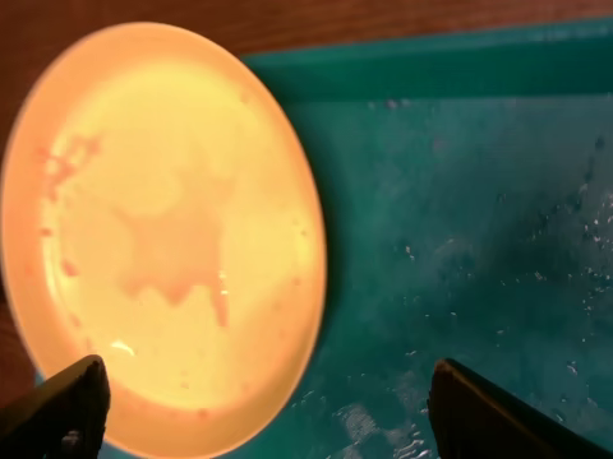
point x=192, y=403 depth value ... 7.4 in
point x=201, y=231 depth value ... 7.1 in
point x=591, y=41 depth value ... 4.7 in
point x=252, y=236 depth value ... 6.6 in
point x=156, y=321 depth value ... 7.7 in
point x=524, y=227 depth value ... 5.4 in
